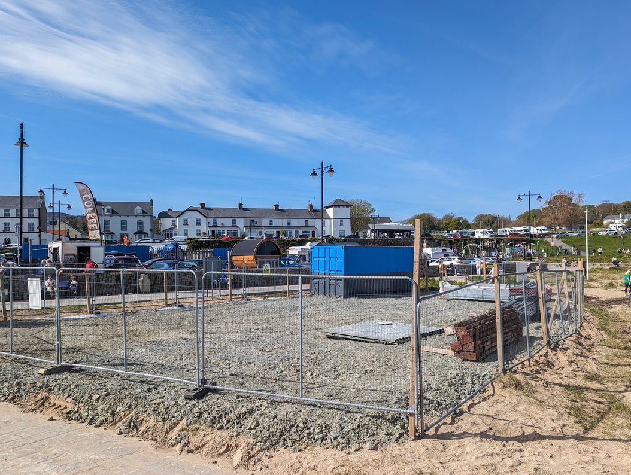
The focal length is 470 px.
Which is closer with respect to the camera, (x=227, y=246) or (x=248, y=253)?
(x=248, y=253)

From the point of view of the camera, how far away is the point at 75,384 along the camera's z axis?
742 cm

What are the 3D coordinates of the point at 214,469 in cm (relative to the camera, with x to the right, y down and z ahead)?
(-109, 250, 502)

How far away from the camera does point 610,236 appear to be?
69816mm

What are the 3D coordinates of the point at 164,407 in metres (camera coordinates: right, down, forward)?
(-2.06, 2.33, 6.40)

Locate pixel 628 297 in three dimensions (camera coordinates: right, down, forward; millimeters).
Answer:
(15103, 2925, 23012)

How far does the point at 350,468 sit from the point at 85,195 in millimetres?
29241

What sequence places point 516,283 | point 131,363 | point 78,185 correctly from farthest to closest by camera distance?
point 78,185, point 516,283, point 131,363

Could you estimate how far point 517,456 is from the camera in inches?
205

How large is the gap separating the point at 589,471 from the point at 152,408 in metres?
5.28

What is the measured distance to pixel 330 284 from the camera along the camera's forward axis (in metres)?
21.6

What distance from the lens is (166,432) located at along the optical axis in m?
5.90

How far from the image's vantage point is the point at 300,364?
6057 millimetres

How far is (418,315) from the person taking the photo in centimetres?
564

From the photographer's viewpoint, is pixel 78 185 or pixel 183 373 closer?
pixel 183 373

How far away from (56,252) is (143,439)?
84.2 feet

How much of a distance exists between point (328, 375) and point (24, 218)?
86.1 m

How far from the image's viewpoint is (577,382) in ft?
27.5

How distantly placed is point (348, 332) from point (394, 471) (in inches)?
241

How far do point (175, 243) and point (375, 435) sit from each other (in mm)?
46884

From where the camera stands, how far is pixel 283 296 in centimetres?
2168

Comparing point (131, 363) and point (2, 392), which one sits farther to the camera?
point (131, 363)

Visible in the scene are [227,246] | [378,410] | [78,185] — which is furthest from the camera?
[227,246]
